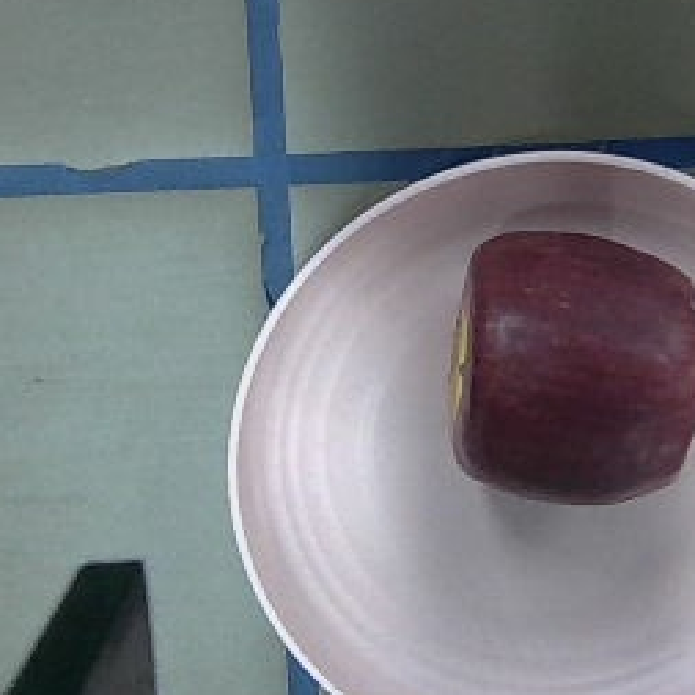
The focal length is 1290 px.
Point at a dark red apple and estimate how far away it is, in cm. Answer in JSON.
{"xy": [578, 336], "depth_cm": 32.8}
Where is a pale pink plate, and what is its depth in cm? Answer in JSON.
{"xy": [512, 633], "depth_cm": 42.0}
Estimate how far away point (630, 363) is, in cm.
32.8
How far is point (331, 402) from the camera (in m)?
0.403
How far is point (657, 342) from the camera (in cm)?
33.0
